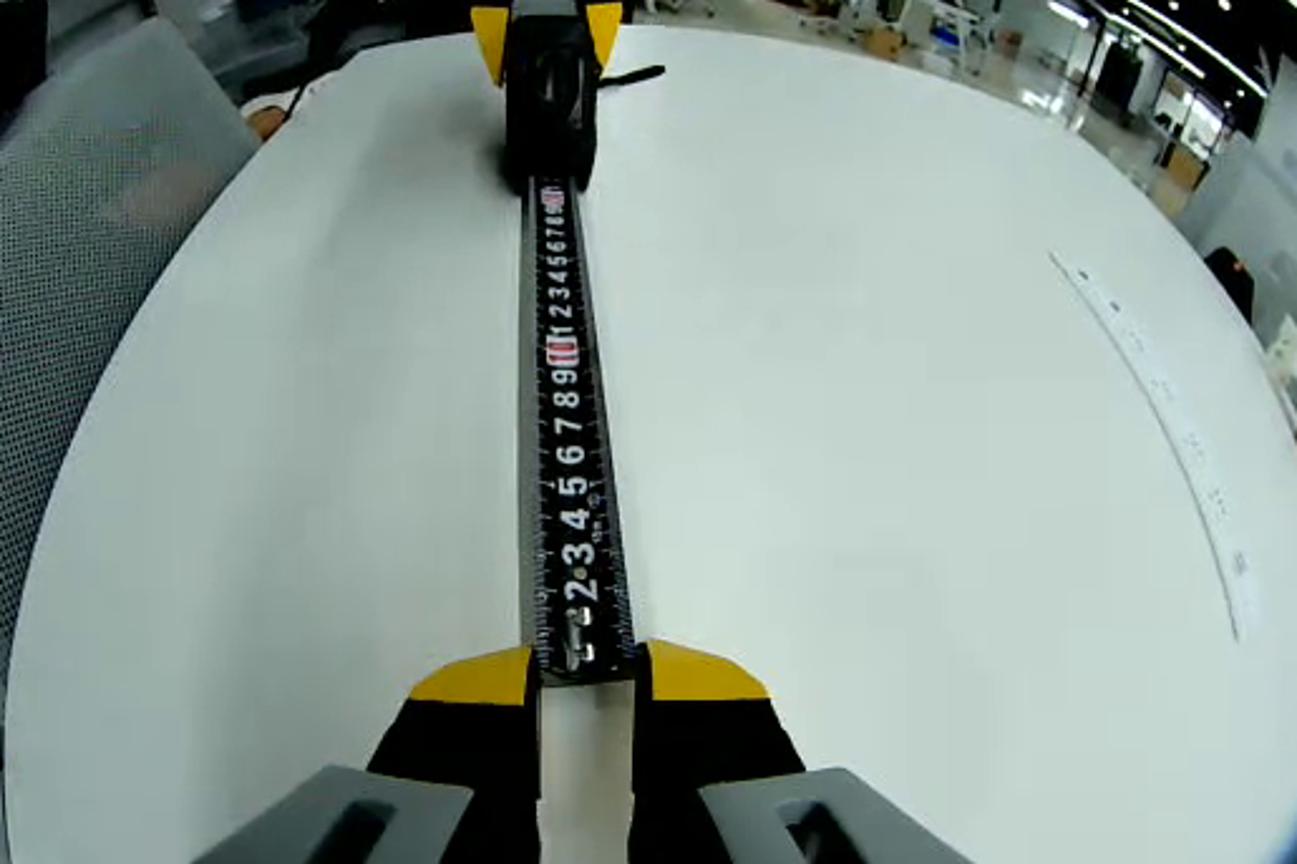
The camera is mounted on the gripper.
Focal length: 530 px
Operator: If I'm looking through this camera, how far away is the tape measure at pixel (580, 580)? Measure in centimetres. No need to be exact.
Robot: Roughly 13 cm.
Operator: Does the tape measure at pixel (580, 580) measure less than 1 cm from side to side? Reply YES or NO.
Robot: NO
